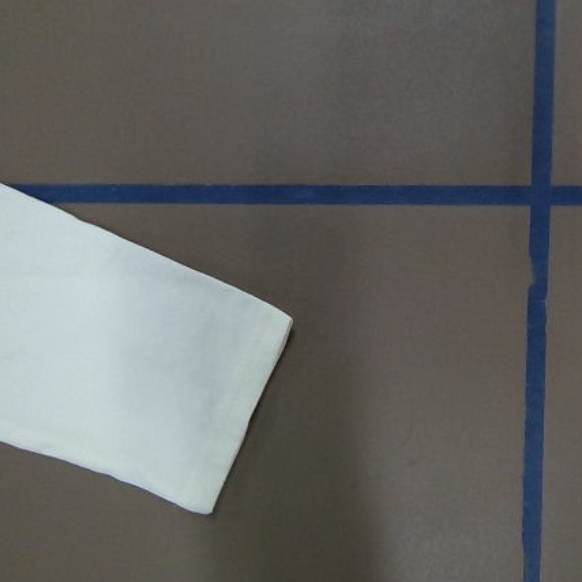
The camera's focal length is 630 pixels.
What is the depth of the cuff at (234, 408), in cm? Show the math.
Actual size ≈ 11.7 cm
Edges: (189, 510), (278, 309)
Size in the image = √((278 − 189)² + (510 − 309)²) = 220 px
Distance = focal length × actual size ÷ size in the image = 630 × 11.7 ÷ 220 = 33.5 cm
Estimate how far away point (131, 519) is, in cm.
34.4
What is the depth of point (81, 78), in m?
0.328
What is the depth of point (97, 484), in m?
0.344
